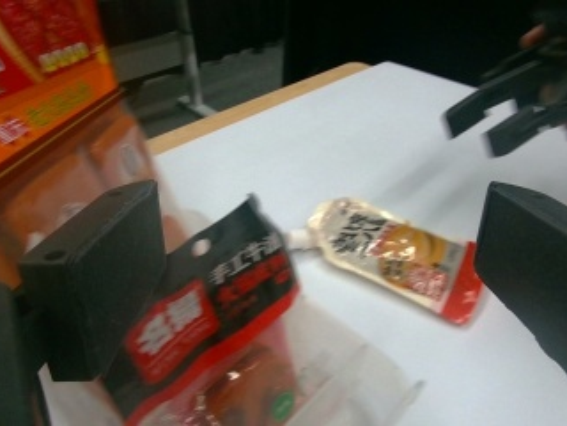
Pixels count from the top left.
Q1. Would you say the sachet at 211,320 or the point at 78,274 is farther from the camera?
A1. The sachet at 211,320.

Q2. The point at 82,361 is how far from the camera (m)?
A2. About 0.069 metres.

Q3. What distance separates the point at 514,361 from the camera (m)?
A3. About 0.271 metres.

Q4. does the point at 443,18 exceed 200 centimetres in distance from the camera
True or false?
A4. False.

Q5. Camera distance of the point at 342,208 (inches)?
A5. About 15.3 inches.

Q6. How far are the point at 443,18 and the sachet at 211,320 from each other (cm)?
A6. About 117.8 centimetres.

